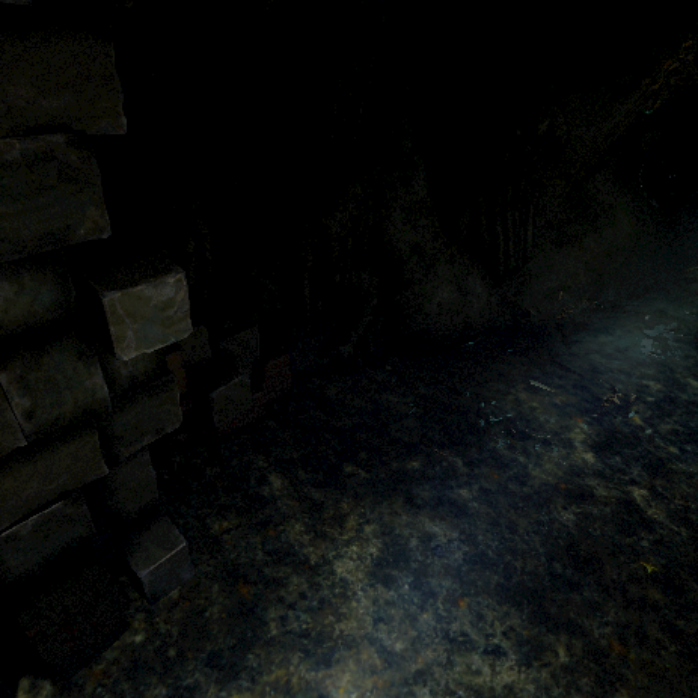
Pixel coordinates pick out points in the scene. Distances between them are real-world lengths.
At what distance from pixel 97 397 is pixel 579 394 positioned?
191 inches

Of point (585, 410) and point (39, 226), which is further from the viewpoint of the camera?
point (585, 410)

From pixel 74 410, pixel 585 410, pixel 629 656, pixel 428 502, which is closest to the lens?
pixel 74 410

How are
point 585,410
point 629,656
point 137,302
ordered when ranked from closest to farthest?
point 137,302, point 629,656, point 585,410

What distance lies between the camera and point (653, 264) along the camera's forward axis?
825 centimetres

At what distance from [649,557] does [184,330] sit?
11.3ft

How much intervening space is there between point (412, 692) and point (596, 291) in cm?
673

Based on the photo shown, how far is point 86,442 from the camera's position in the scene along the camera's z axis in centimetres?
223

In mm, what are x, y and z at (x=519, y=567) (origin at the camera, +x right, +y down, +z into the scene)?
(1158, 1495, 3180)

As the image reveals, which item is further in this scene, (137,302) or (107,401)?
(107,401)

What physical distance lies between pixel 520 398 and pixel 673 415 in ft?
5.14

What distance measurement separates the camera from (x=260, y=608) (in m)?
2.80

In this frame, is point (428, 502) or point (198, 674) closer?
point (198, 674)

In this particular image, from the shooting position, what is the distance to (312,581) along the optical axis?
3.02 m

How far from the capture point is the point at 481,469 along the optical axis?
4043 mm

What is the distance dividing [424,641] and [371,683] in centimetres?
39

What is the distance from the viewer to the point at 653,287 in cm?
789

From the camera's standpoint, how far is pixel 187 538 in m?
3.01

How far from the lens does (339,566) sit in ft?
10.3

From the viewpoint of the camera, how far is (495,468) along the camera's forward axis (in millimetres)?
4070

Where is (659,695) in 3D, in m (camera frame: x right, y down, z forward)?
(1.70, 1.91, 2.52)

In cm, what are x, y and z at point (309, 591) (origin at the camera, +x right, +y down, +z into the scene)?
(-25, 154, 295)

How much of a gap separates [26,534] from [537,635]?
280 centimetres
